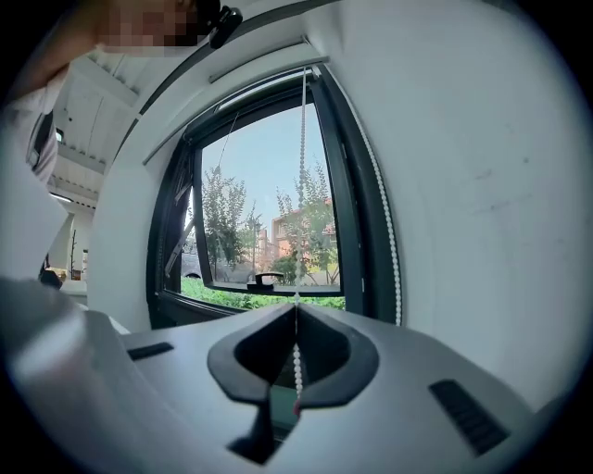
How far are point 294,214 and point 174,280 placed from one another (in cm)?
58.8

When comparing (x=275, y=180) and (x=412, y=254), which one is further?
(x=275, y=180)

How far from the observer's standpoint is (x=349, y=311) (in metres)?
0.209

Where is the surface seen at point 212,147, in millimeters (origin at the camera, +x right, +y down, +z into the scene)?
(-448, -467, 611)

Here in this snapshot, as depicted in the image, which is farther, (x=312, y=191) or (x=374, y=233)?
(x=312, y=191)

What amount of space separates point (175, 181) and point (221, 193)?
0.233m

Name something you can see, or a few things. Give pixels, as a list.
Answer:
- bead chain (302, 148)

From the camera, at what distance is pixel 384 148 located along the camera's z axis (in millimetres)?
172

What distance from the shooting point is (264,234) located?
0.528 meters

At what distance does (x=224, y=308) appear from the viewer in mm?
298

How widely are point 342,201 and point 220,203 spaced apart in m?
0.562

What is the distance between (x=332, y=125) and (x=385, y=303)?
1.293 feet

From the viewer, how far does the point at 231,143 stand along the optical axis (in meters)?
0.572

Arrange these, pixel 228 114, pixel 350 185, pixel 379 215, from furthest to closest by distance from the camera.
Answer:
pixel 228 114 > pixel 350 185 > pixel 379 215

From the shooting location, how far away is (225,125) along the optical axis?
0.492m

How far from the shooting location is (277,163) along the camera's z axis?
50.6 centimetres

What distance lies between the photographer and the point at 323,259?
461mm

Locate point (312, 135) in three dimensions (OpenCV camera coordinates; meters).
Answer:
(0.060, -0.370, 0.455)
